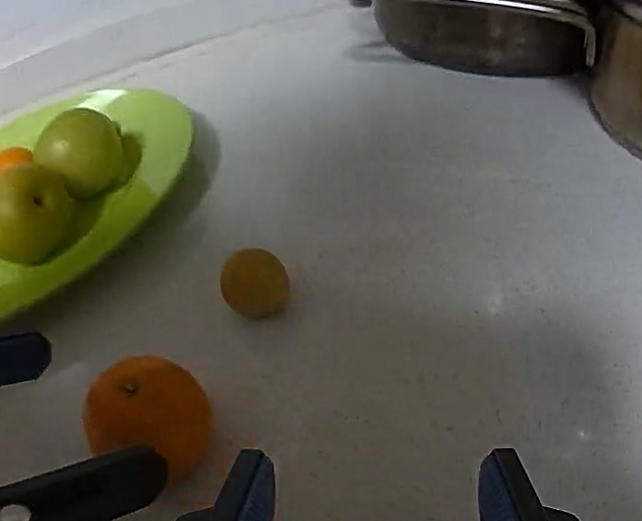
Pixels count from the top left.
<question>Say how far the surface at column 284, row 434 is from the surface at column 420, row 74. A rough figure will do.</question>
<answer>0.27 m.</answer>
<question>What's the depth of the surface at column 333, row 39 in this frame? A rough figure will do.</question>
<answer>0.44 m.</answer>
<question>How far away from the viewer does the surface at column 284, row 434 sit? A rough figure will do.</question>
<answer>0.19 m.</answer>
<question>Can you tell me which is farther away, the surface at column 420, row 74 or the surface at column 470, row 361?</question>
<answer>The surface at column 420, row 74.</answer>
<question>I want to know how far the surface at column 82, row 295 is from the camera. A rough figure will do.</question>
<answer>0.25 m.</answer>
<question>How far does the surface at column 215, row 261 lie from the point of view of this shot? A rough figure will do.</question>
<answer>0.25 m.</answer>
<question>The surface at column 82, row 295 to the surface at column 587, row 378, how far? A rough figure will do.</question>
<answer>0.22 m.</answer>
<question>How far would I have to move to get from the surface at column 470, row 361 to the surface at column 333, row 39 in a straight line? A rough figure will do.</question>
<answer>0.33 m.</answer>
